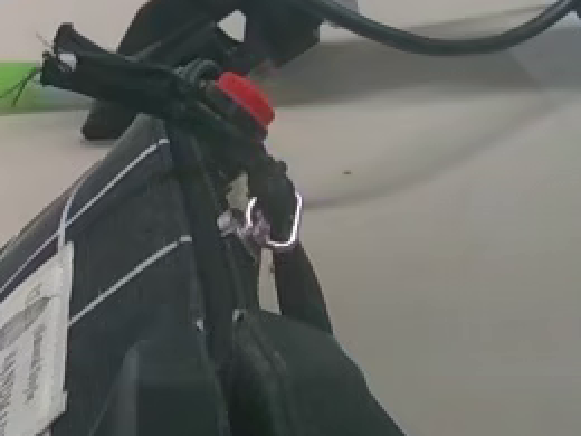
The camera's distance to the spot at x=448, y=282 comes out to 25.0cm.
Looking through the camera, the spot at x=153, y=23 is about 36.3cm away.
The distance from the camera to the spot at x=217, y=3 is 35.7cm.
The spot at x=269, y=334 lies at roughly 8.2cm from the camera.
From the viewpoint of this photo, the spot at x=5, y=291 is 19.9cm away.
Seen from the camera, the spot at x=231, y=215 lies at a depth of 15.4cm.
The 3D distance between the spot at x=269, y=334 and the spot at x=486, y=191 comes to 21.6cm.
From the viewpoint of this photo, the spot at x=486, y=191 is 28.9cm away.
